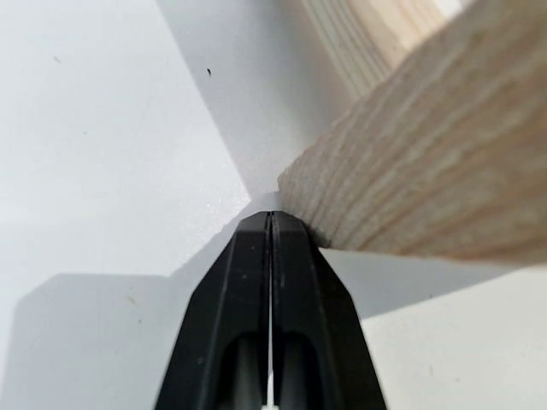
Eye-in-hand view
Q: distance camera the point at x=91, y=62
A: Somewhere near 10.0cm.
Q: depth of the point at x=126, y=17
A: Maybe 10.7cm.
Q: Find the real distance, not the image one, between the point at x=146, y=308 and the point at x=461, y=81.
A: 9.6cm
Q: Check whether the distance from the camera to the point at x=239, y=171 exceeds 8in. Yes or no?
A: No
